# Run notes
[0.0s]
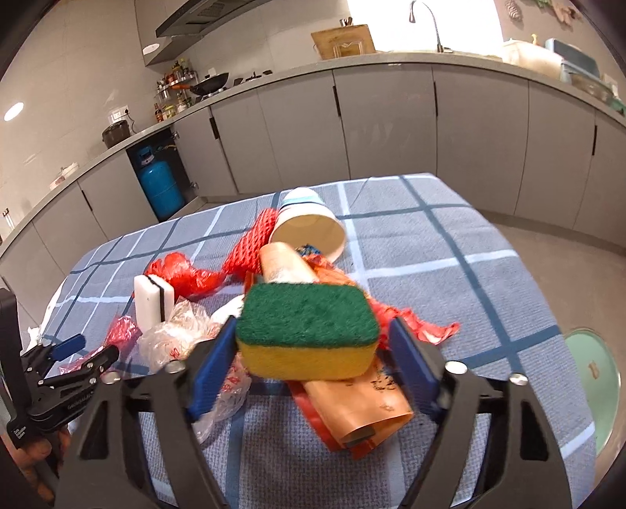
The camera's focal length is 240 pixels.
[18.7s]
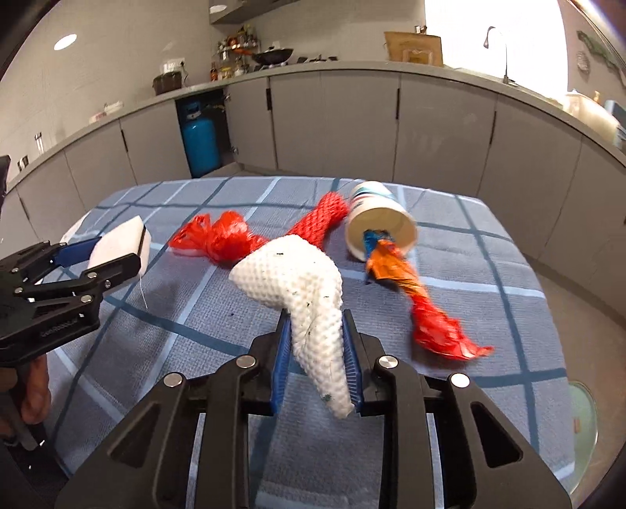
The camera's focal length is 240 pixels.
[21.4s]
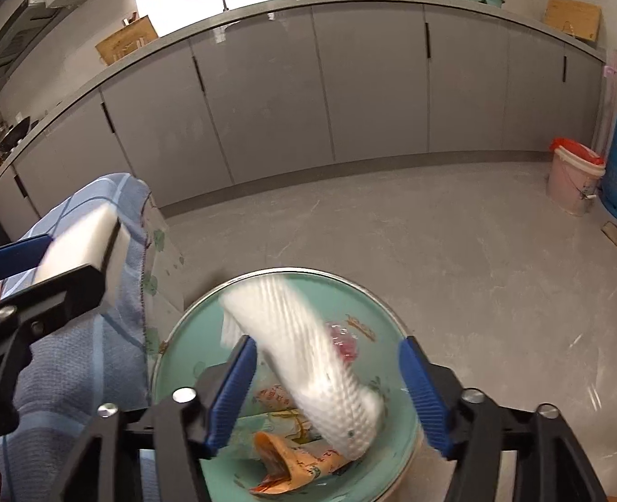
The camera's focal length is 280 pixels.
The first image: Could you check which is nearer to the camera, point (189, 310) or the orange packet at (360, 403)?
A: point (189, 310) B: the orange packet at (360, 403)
B
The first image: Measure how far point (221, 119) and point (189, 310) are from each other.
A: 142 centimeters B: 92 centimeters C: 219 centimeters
A
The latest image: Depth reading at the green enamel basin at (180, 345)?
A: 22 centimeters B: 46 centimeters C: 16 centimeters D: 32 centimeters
A
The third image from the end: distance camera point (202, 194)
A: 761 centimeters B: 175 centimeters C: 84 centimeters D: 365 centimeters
B
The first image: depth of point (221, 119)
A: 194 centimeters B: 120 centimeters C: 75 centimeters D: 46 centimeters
B
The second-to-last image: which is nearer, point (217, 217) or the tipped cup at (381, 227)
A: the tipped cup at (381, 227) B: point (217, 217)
A
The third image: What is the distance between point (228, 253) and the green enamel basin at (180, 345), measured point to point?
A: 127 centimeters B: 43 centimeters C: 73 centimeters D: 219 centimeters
C
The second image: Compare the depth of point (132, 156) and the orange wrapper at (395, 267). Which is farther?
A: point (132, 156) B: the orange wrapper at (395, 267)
A
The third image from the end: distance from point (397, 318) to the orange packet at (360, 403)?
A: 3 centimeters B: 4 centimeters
B
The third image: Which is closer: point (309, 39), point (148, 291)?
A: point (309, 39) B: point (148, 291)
B
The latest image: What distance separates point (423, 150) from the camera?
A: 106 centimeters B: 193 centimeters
A
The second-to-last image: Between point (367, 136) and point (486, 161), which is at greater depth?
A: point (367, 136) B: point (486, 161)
A
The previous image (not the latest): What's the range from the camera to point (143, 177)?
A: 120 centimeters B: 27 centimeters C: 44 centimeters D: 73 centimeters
A
